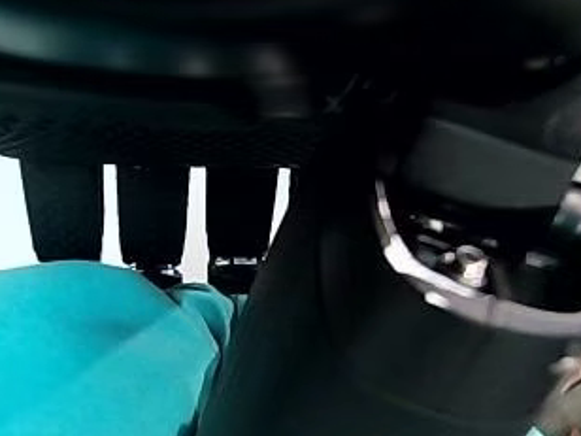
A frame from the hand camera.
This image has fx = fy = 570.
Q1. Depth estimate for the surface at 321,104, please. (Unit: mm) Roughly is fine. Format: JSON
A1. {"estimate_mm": 65}

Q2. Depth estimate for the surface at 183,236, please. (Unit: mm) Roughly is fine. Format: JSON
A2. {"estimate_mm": 135}

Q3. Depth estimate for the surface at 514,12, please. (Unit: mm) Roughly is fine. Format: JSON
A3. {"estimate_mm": 57}

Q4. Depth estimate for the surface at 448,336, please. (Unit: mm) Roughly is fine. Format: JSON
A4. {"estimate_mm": 56}

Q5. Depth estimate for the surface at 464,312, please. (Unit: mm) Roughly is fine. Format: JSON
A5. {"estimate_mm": 55}

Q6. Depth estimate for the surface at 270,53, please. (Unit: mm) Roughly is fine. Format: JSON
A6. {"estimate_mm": 57}

